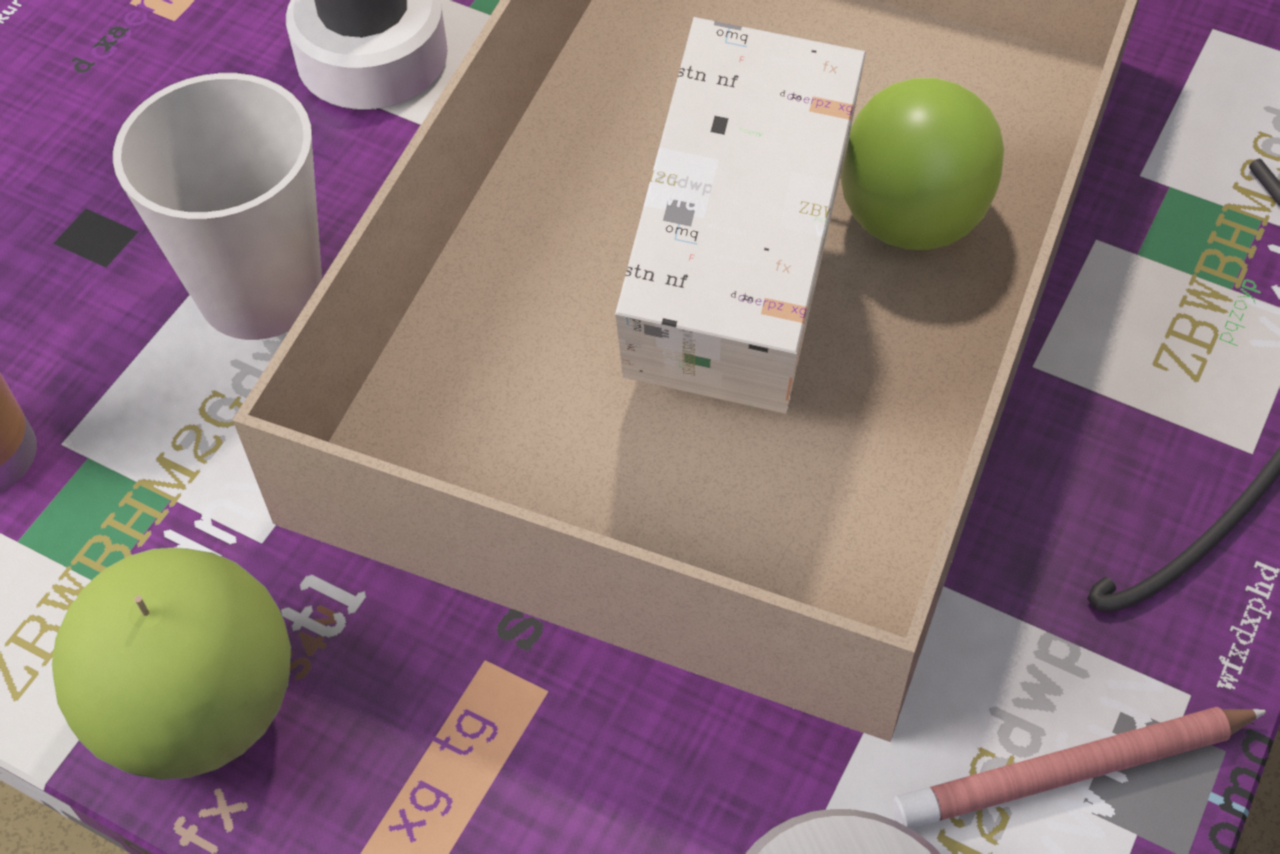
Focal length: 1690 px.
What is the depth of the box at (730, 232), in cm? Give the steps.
Physical size ≈ 14.4 cm
Endpoints: (694, 392), (776, 34)
Apparent size = sqrt((776 - 694)^2 + (392 - 34)^2) = 367 px
Depth = focal length * physical size / apparent size = 1690 * 14.4 / 367 = 66.3 cm
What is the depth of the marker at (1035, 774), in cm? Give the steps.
Physical size ≈ 14.5 cm
Endpoints: (895, 814), (1264, 711)
Apparent size = sqrt((1264 - 895)^2 + (814 - 711)^2) = 383 px
Depth = focal length * physical size / apparent size = 1690 * 14.5 / 383 = 64.0 cm
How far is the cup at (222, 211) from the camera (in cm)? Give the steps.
Physical size ≈ 7.2 cm
Endpoints: (162, 249), (312, 156)
Apparent size = sqrt((312 - 162)^2 + (249 - 156)^2) = 176 px
Depth = focal length * physical size / apparent size = 1690 * 7.2 / 176 = 69.1 cm
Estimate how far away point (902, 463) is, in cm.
69.2
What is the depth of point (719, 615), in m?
0.598
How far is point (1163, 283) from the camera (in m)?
0.745
